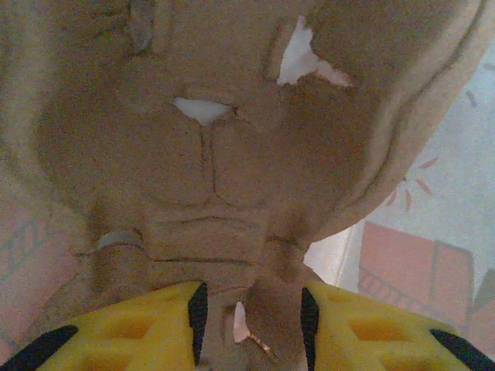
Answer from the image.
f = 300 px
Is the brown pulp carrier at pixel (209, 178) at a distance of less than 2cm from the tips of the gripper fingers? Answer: no
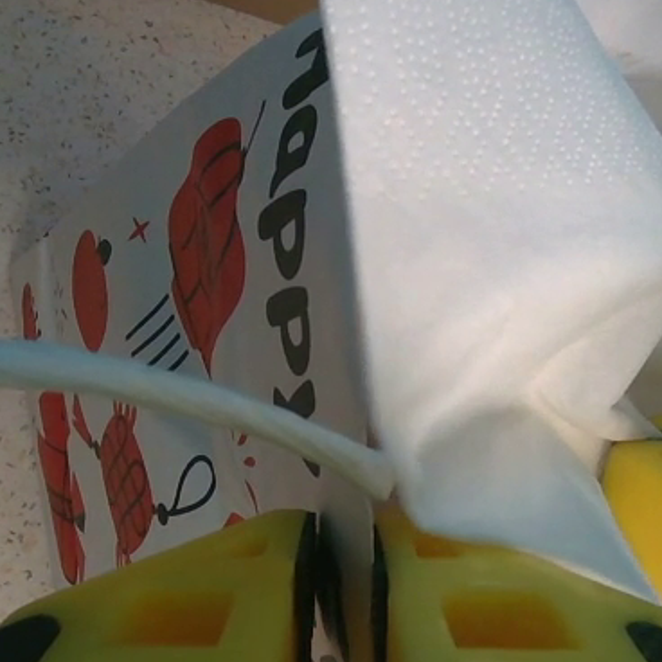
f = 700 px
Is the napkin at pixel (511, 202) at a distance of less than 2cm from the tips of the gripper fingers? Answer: no
